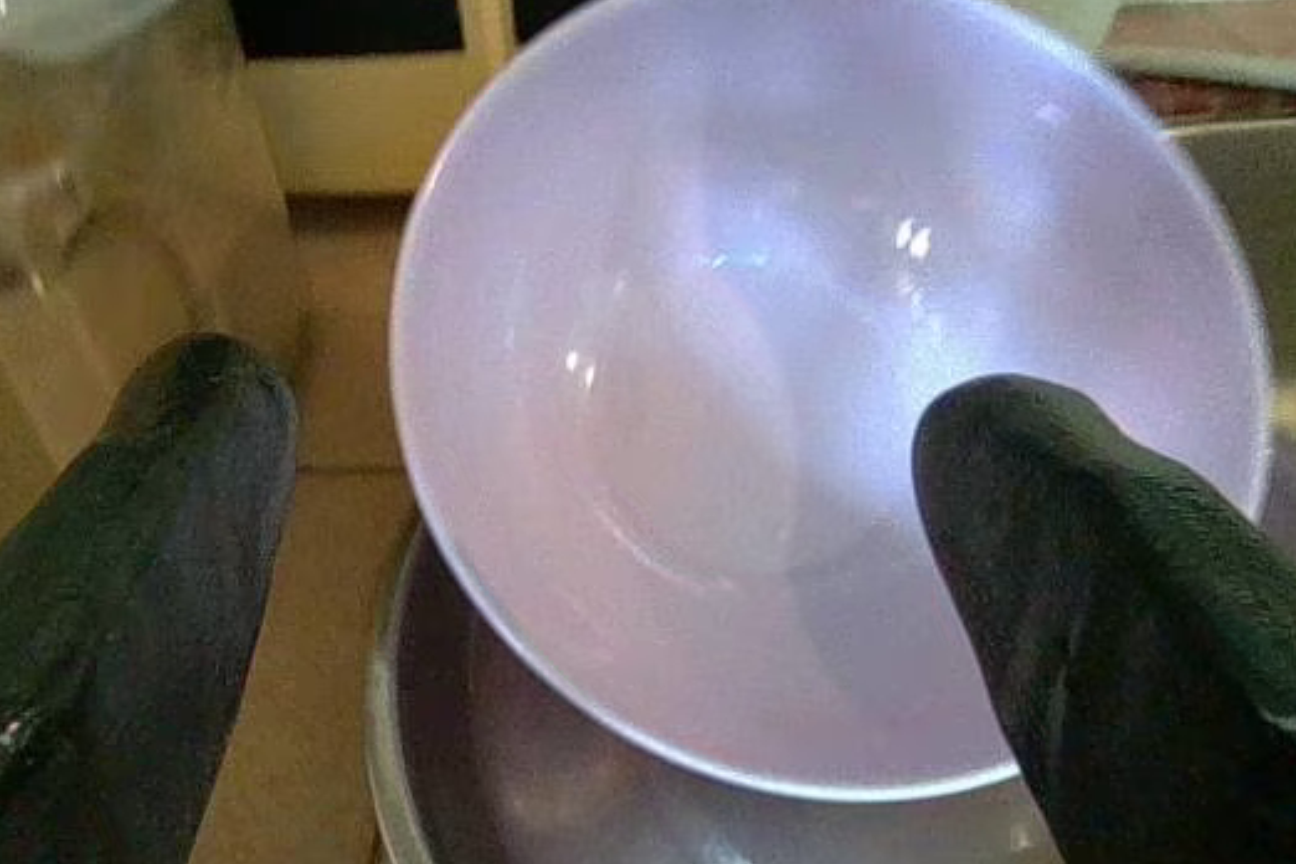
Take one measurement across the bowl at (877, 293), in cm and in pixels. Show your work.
Physical size: about 13.0 cm
Edge pixels: (531, 668), (1091, 63)
Size in the image = sqrt((1091 - 531)^2 + (668 - 63)^2) = 824 px
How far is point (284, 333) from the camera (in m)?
0.249
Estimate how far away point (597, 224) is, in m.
0.186
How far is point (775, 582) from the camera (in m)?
0.178
